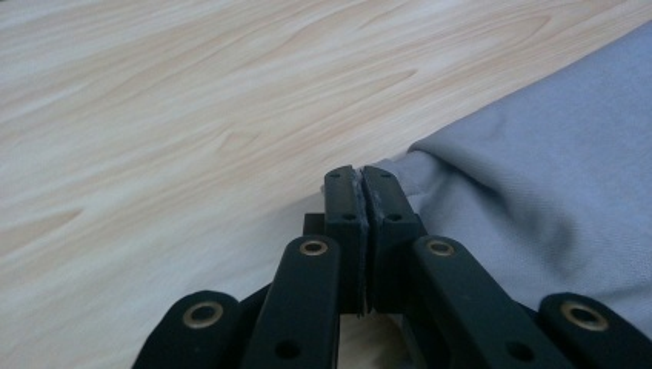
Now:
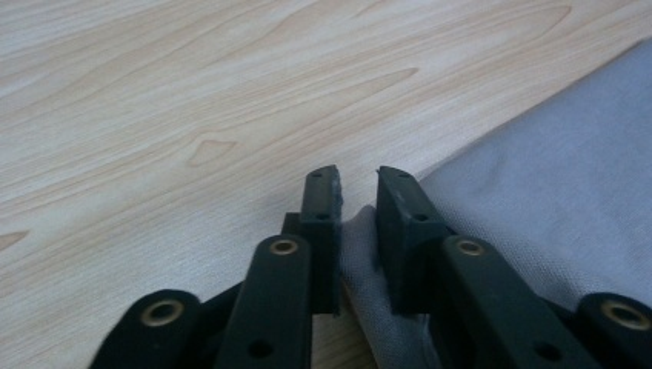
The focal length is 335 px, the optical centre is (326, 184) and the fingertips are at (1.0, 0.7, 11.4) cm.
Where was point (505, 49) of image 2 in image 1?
[492, 53]
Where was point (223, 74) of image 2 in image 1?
[245, 78]
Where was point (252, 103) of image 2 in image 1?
[272, 102]
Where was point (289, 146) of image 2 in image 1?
[306, 136]
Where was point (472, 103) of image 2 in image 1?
[465, 98]
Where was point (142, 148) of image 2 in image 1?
[177, 140]
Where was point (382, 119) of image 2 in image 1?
[386, 112]
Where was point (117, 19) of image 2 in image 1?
[152, 34]
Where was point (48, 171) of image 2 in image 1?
[97, 161]
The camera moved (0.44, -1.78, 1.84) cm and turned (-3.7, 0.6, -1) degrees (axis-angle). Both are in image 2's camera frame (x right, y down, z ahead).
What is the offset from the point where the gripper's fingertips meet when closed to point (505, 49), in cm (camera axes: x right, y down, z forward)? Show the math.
Same point in image 1: (492, 53)
Lens distortion: small
Without the rotation = (492, 53) rotated by (3.7, -0.6, 1) degrees = (495, 31)
Parallax in y = 31 − 49 = -18 px
Pixels from centre = 31 − 184 = -153 px
Depth = (focal length × move down − pixels from centre × move ahead) ÷ parallax = (335 × (-1.78) − (-153) × 1.84) ÷ (-18) = (-596.3 − (-281.52)) ÷ (-18) = -314.78 ÷ (-18) = 17.5 cm
Right of the camera = (x − centre x) × depth ÷ focal length = (505 − 326) × 17.5 ÷ 335 = 9.4 cm
Down from the camera = (y − centre y) × depth ÷ focal length = (49 − 184) × 17.5 ÷ 335 = -7.1 cm
Offset = (right, down, depth) − fingertips = (9.4, -7.1, 17.5) − (1.0, 0.7, 11.4) = (8.4, -7.8, 6.1) cm
If I closed now, would that point be between the fingertips? no
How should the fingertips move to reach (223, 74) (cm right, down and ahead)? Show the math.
Same point in image 1: (245, 78)
Lens distortion: small
Without the rotation = (245, 78) rotated by (3.7, -0.6, 1) degrees = (241, 52)
Parallax in y = 52 − 74 = -22 px
Pixels from centre = 52 − 184 = -132 px
Depth = (focal length × move down − pixels from centre × move ahead) ÷ parallax = (335 × (-1.78) − (-132) × 1.84) ÷ (-22) = (-596.3 − (-242.88)) ÷ (-22) = -353.42 ÷ (-22) = 16.1 cm
Right of the camera = (x − centre x) × depth ÷ focal length = (223 − 326) × 16.1 ÷ 335 = -5.0 cm
Down from the camera = (y − centre y) × depth ÷ focal length = (74 − 184) × 16.1 ÷ 335 = -5.3 cm
Offset = (right, down, depth) − fingertips = (-5.0, -5.3, 16.1) − (1.0, 0.7, 11.4) = (-6.0, -6.0, 4.7) cm
If I closed now, would that point be between the fingertips? no
